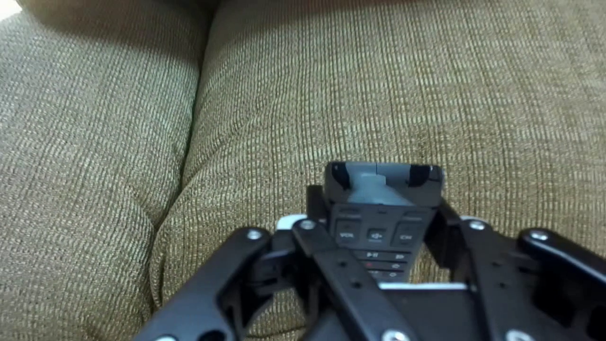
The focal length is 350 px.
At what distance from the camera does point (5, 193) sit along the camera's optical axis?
0.257 m

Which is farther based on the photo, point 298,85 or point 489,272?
point 298,85

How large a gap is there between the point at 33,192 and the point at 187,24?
265mm

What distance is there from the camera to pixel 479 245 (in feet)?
0.358

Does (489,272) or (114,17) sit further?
(114,17)

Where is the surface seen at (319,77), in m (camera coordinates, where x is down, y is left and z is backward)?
(-0.081, -0.012, -0.297)

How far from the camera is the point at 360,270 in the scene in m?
0.093

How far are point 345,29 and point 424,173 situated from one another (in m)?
0.227

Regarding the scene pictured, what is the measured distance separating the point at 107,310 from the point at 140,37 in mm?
270

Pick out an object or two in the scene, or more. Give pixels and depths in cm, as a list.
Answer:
- black remote (376, 232): 13.9 cm

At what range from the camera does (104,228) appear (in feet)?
0.902

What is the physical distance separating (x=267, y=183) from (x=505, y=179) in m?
0.171

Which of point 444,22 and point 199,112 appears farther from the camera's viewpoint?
point 199,112

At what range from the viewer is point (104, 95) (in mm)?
315

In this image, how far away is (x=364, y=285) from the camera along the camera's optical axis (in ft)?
0.287

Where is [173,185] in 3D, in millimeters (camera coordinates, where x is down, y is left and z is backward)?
(13, 126, -331)

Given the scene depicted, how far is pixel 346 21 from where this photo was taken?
32.7cm

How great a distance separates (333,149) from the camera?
261 mm
